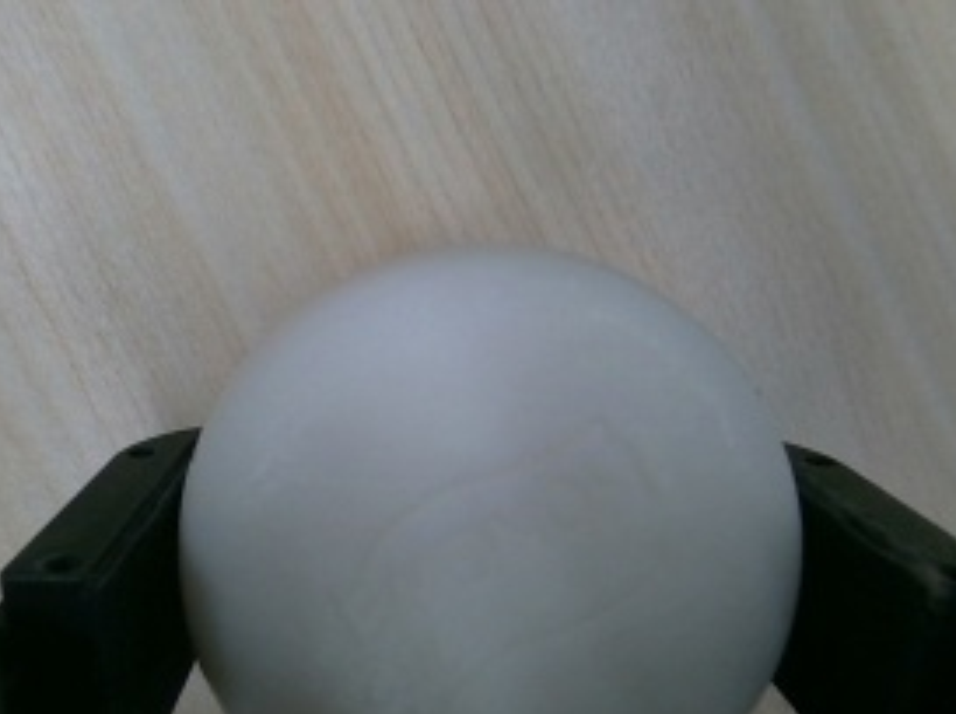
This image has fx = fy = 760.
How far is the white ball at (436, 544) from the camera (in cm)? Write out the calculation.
Actual size ≈ 5.7 cm
Opposite edges: (183, 544), (796, 544)
Apparent size = 796 - 183 = 613 px
Distance from the camera = focal length · actual size / apparent size = 760 · 5.7 / 613 = 7.1 cm
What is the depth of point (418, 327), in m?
0.07
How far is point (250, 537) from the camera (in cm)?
6.7
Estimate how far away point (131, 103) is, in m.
0.10
